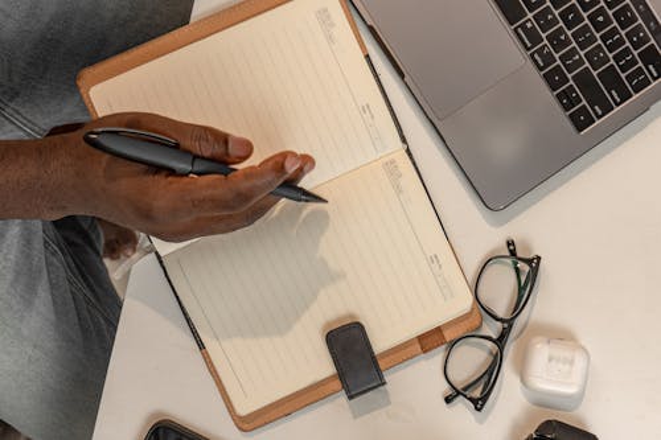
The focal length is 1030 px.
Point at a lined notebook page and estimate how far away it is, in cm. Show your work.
Pixel: (320, 280)
Edge pixels: (201, 333), (439, 227)
Size in pixels = √((439 − 201)² + (333 − 227)²) = 261 px
Real size ≈ 18.7 cm
Depth = focal length × real size ÷ size in pixels = 1030 × 18.7 ÷ 261 = 73.8 cm
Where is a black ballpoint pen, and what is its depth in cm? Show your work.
Pixel: (173, 156)
Edge pixels: (89, 132), (327, 201)
Size in pixels = √((327 − 89)² + (201 − 132)²) = 248 px
Real size ≈ 15.9 cm
Depth = focal length × real size ÷ size in pixels = 1030 × 15.9 ÷ 248 = 66.0 cm
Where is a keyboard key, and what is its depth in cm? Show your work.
Pixel: (592, 93)
Edge pixels: (579, 70), (606, 114)
Size in pixels = √((606 − 579)² + (114 − 70)²) = 52 px
Real size ≈ 3.6 cm
Depth = focal length × real size ÷ size in pixels = 1030 × 3.6 ÷ 52 = 71.3 cm
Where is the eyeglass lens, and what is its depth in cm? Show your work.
Pixel: (504, 286)
Edge pixels: (496, 315), (510, 258)
Size in pixels = √((510 − 496)² + (315 − 258)²) = 59 px
Real size ≈ 4.3 cm
Depth = focal length × real size ÷ size in pixels = 1030 × 4.3 ÷ 59 = 75.1 cm
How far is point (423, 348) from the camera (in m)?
0.753
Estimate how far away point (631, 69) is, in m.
0.731
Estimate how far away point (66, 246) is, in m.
0.918
